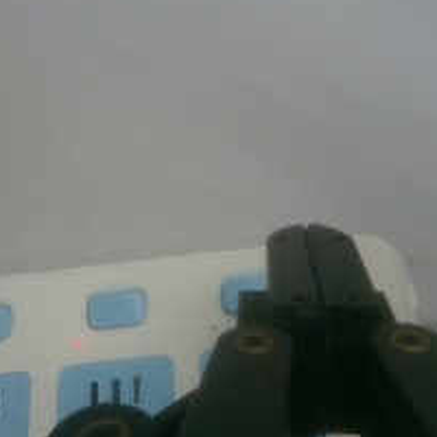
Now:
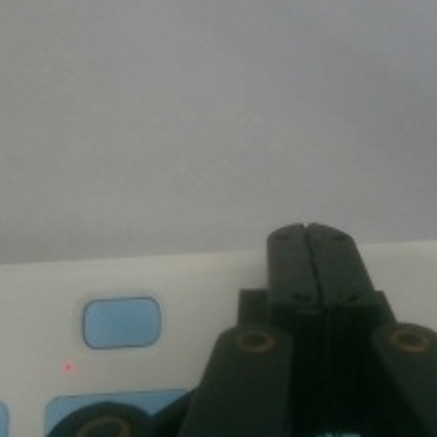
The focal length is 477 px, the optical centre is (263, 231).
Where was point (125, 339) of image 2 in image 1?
[120, 321]
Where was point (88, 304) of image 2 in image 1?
[92, 297]
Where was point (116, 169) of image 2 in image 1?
[114, 211]
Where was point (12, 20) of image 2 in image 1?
[36, 109]
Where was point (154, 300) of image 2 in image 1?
[141, 292]
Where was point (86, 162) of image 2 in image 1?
[91, 208]
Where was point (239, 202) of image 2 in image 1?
[209, 230]
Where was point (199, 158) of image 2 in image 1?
[178, 199]
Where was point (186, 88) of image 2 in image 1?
[167, 149]
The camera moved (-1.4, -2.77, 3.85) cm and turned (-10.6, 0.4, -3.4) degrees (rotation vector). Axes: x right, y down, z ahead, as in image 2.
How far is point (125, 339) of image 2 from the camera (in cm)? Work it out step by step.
Match in image 1: (120, 321)
Lens distortion: small
Corrected for the turn = (120, 321) rotated by (10.6, -0.4, 3.4) degrees = (116, 223)
Disparity in y = 223 - 339 = -116 px
Pixels from centre = 223 - 231 = -8 px
Depth = (focal length · move down - pixels from centre · move ahead) / disparity = (477 · (-2.77) - (-8) · 3.85) / (-116) = (-1321.29 - (-30.8)) / (-116) = -1290.49 / (-116) = 11.1 cm
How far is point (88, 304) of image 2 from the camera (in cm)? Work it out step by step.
Match in image 1: (92, 297)
Lens distortion: small
Corrected for the turn = (92, 297) rotated by (10.6, -0.4, 3.4) degrees = (88, 198)
Disparity in y = 198 - 304 = -106 px
Pixels from centre = 198 - 231 = -33 px
Depth = (focal length · move down - pixels from centre · move ahead) / disparity = (477 · (-2.77) - (-33) · 3.85) / (-106) = (-1321.29 - (-127.05)) / (-106) = -1194.24 / (-106) = 11.3 cm
